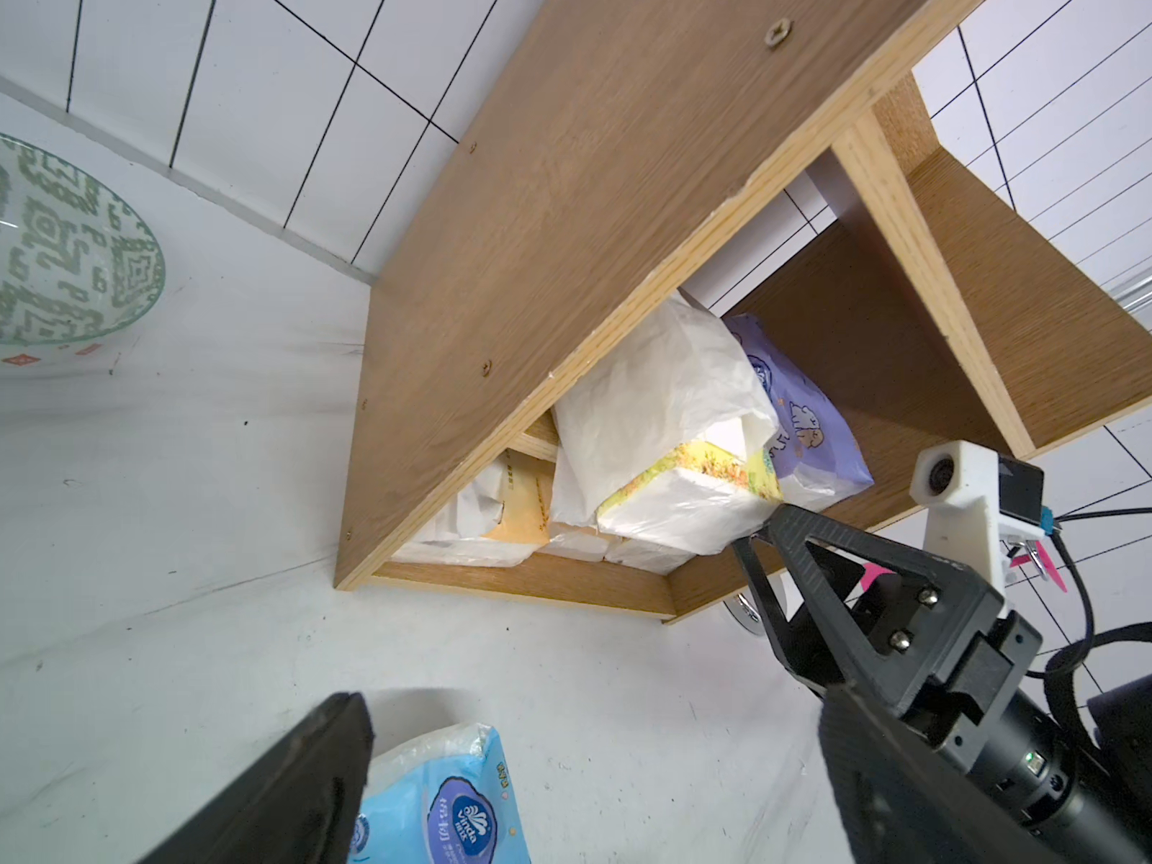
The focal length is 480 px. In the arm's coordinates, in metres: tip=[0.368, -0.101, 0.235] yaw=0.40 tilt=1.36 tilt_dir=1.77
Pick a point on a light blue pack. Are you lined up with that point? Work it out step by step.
Light blue pack: at (440, 814)
Where the gripper would land if it went straight down: (231, 856)
Gap right in the picture ~ 0.075 m
Gap up in the picture ~ 0.017 m
Picture right, in the arm's axes = (cos(yaw), sin(yaw)) = (cos(0.40), sin(0.40)) = (0.921, 0.389)
Picture up, in the arm's axes = (-sin(yaw), cos(yaw)) = (-0.389, 0.921)
Move = gap right * picture right + gap up * picture up = 0.075 * (0.921, 0.389) + 0.017 * (-0.389, 0.921) = (0.062, 0.045) m
Target = tip + move = (0.368, -0.101) + (0.062, 0.045) = (0.430, -0.056) m
Length of the move = sqrt(0.062**2 + 0.045**2) = 0.077 m
Lined up (within 0.02 m)? 0.077 >= 0.02, so no
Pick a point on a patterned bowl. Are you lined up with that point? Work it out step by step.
Patterned bowl: at (13, 259)
Where the gripper would land if it went straight down: (231, 856)
Gap right in the picture ~ -0.207 m
Gap up in the picture ~ 0.201 m
Picture right, in the arm's axes = (cos(yaw), sin(yaw)) = (cos(0.40), sin(0.40)) = (0.921, 0.389)
Picture up, in the arm's axes = (-sin(yaw), cos(yaw)) = (-0.389, 0.921)
Move = gap right * picture right + gap up * picture up = -0.207 * (0.921, 0.389) + 0.201 * (-0.389, 0.921) = (-0.269, 0.105) m
Target = tip + move = (0.368, -0.101) + (-0.269, 0.105) = (0.099, 0.004) m
Length of the move = sqrt((-0.269)**2 + 0.105**2) = 0.289 m
Lined up (within 0.02 m)? 0.289 >= 0.02, so no
